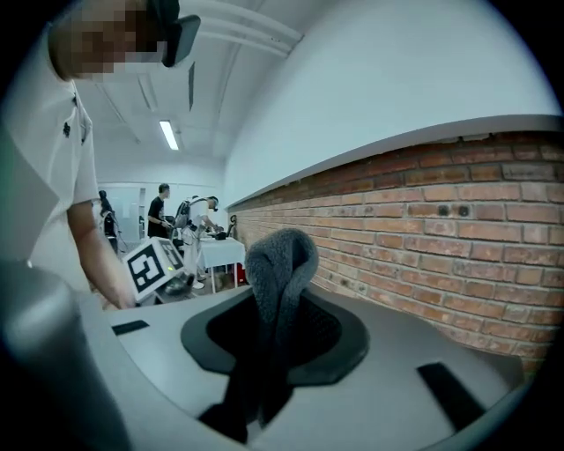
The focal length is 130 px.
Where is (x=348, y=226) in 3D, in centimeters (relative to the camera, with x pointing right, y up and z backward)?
(33.5, -2.4, -61.2)

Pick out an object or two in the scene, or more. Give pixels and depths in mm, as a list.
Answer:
- cloth (279, 274): 88 mm
- white table (216, 251): 1742 mm

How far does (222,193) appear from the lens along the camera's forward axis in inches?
154.12

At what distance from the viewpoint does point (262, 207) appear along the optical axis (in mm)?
1580

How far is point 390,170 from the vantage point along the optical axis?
0.426m

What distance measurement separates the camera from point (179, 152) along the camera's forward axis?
3153mm

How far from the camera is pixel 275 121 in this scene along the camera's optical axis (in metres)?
1.010

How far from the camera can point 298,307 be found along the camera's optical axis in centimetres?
8.7

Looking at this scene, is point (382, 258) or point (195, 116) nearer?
point (382, 258)

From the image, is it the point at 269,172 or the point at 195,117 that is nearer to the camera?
the point at 269,172

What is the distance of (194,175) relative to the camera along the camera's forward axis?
11.380ft

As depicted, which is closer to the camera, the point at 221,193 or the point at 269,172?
the point at 269,172

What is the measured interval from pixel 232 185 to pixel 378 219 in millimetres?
2643

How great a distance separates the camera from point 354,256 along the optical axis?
57.4 centimetres

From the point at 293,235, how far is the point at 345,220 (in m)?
0.620

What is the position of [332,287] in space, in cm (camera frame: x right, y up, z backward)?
(29.2, -36.8, -67.1)

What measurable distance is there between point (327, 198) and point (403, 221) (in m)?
0.409

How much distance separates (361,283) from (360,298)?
77mm
